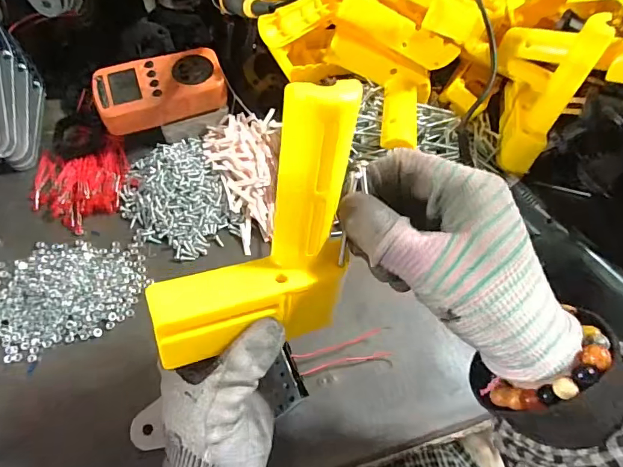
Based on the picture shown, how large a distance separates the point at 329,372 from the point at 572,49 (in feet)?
1.10

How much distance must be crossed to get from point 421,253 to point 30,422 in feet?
1.13

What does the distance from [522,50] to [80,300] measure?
1.543 ft

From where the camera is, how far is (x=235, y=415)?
0.722ft

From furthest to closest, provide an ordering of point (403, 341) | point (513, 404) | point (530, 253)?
point (403, 341), point (513, 404), point (530, 253)

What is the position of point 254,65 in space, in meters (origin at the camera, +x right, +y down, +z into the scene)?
(-0.063, -0.180, 0.458)

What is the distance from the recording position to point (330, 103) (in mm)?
171

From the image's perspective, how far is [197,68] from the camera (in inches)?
17.11

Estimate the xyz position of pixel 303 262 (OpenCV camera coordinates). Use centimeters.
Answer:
(-0.5, 1.6, 22.5)

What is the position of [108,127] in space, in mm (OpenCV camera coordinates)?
(-202, -106, 411)

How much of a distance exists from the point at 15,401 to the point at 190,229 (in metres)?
0.21

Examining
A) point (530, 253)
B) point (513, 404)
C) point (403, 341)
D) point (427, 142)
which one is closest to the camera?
point (530, 253)

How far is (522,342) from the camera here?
0.672ft

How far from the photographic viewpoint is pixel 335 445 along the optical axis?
0.34 m

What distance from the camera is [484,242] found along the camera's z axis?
0.20 meters

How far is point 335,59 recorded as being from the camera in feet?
1.42

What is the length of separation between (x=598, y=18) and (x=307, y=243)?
0.32 m

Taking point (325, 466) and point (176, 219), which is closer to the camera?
point (325, 466)

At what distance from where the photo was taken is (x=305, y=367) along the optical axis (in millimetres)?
371

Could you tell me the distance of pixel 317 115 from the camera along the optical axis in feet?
0.57

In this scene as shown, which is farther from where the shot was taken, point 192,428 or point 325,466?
point 325,466

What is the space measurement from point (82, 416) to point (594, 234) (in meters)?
0.53

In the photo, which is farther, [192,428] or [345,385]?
[345,385]
